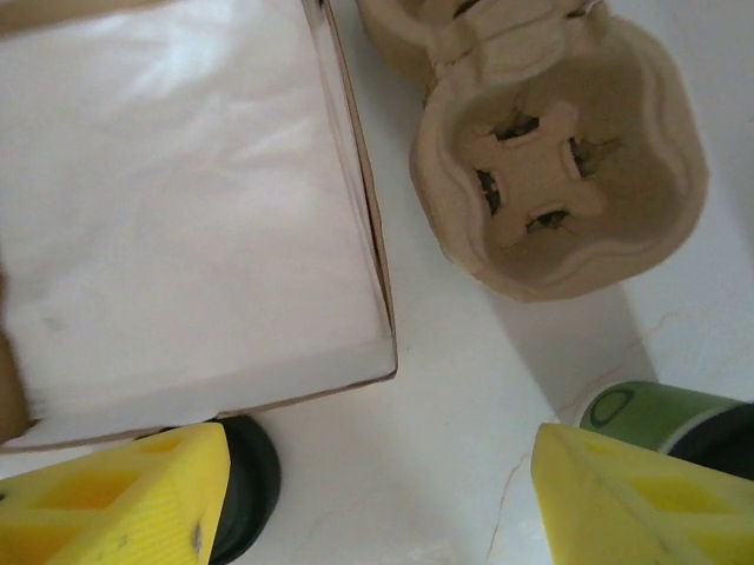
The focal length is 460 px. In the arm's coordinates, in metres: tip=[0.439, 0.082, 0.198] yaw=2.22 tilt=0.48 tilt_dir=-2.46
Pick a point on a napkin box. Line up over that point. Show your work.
Napkin box: pixel (177, 212)
Going straight down, the gripper lands at: (385, 357)
Gap right in the picture ≈ -0.113 m
Gap up in the picture ≈ 0.074 m
Picture right, in the arm's axes = (cos(yaw), sin(yaw)) = (cos(2.22), sin(2.22)) = (-0.605, 0.797)
Picture up, in the arm's axes = (-sin(yaw), cos(yaw)) = (-0.797, -0.605)
Move = gap right × picture right + gap up × picture up = -0.113 × (-0.605, 0.797) + 0.074 × (-0.797, -0.605) = (0.009, -0.135) m
Goal = tip + move = (0.439, 0.082) + (0.009, -0.135) = (0.448, -0.053) m
Length of the move = √(0.009² + (-0.135)²) = 0.135 m
Lined up already (within 0.02 m)? 0.135 ≥ 0.02, so no
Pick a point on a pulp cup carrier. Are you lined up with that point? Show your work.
Pulp cup carrier: pixel (560, 177)
Going straight down, the gripper lands at: (385, 357)
Gap right in the picture ≈ 0.084 m
Gap up in the picture ≈ 0.087 m
Picture right, in the arm's axes = (cos(yaw), sin(yaw)) = (cos(2.22), sin(2.22)) = (-0.605, 0.797)
Picture up, in the arm's axes = (-sin(yaw), cos(yaw)) = (-0.797, -0.605)
Move = gap right × picture right + gap up × picture up = 0.084 × (-0.605, 0.797) + 0.087 × (-0.797, -0.605) = (-0.120, 0.014) m
Goal = tip + move = (0.439, 0.082) + (-0.120, 0.014) = (0.319, 0.096) m
Length of the move = √((-0.120)² + 0.014²) = 0.121 m
Lined up (within 0.02 m)? 0.121 ≥ 0.02, so no
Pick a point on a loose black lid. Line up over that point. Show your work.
Loose black lid: pixel (246, 483)
Going straight down, the gripper lands at: (385, 357)
Gap right in the picture ≈ -0.074 m
Gap up in the picture ≈ -0.072 m
Picture right, in the arm's axes = (cos(yaw), sin(yaw)) = (cos(2.22), sin(2.22)) = (-0.605, 0.797)
Picture up, in the arm's axes = (-sin(yaw), cos(yaw)) = (-0.797, -0.605)
Move = gap right × picture right + gap up × picture up = -0.074 × (-0.605, 0.797) + (-0.072) × (-0.797, -0.605) = (0.102, -0.015) m
Goal = tip + move = (0.439, 0.082) + (0.102, -0.015) = (0.541, 0.067) m
Length of the move = √(0.102² + (-0.015)²) = 0.103 m
Lined up already (within 0.02 m)? 0.103 ≥ 0.02, so no
